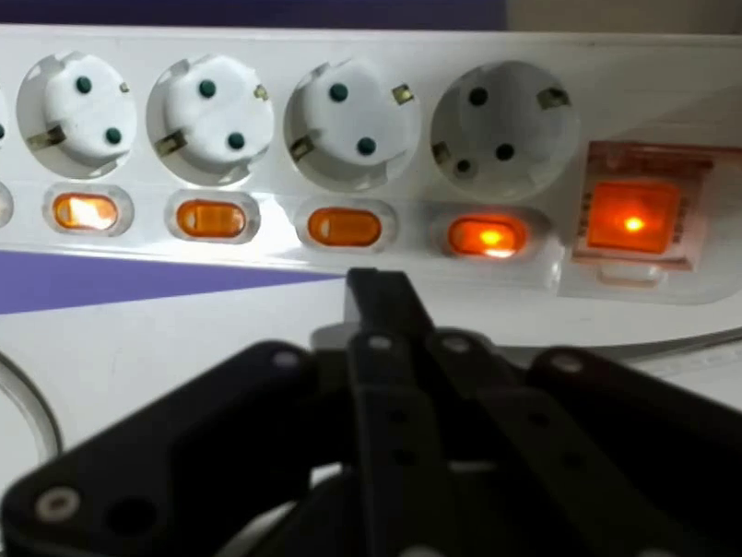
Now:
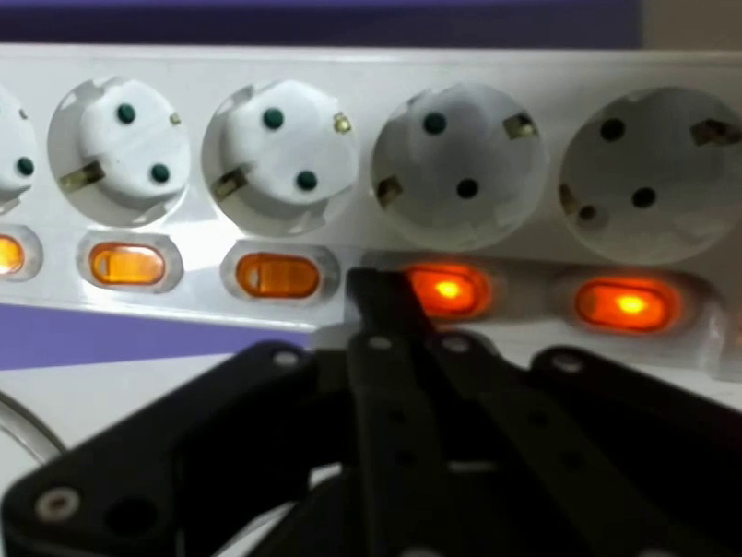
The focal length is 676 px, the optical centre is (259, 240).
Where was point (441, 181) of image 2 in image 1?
[345, 140]
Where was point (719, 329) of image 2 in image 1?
[558, 254]
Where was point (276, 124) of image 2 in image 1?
[209, 94]
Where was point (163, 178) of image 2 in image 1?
[116, 140]
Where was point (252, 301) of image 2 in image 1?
[190, 240]
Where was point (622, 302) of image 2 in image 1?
[484, 234]
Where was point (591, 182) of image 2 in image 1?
[463, 140]
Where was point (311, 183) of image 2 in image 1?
[239, 143]
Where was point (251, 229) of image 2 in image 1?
[189, 180]
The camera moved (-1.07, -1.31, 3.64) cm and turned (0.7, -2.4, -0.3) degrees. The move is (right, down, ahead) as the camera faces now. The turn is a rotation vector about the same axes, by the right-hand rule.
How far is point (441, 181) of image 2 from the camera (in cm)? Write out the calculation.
Match in image 1: (345, 140)
Lens distortion: small
Corrected for the turn = (345, 140) rotated by (-0.7, 2.4, 0.3) degrees = (374, 148)
Disparity in x = 374 - 441 = -67 px
Pixels from centre = 374 - 259 = 115 px
Depth = (focal length * move right - pixels from centre * move ahead) / disparity = (676 * (-1.07) - 115 * 3.64) / (-67) = (-723.32 - 418.6) / (-67) = -1141.92 / (-67) = 17.0 cm
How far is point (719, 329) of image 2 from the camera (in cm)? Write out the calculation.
Match in image 1: (558, 254)
Lens distortion: small
Corrected for the turn = (558, 254) rotated by (-0.7, 2.4, 0.3) degrees = (593, 264)
Disparity in x = 593 - 719 = -126 px
Pixels from centre = 593 - 259 = 334 px
Depth = (focal length * move right - pixels from centre * move ahead) / disparity = (676 * (-1.07) - 334 * 3.64) / (-126) = (-723.32 - 1215.76) / (-126) = -1939.08 / (-126) = 15.4 cm
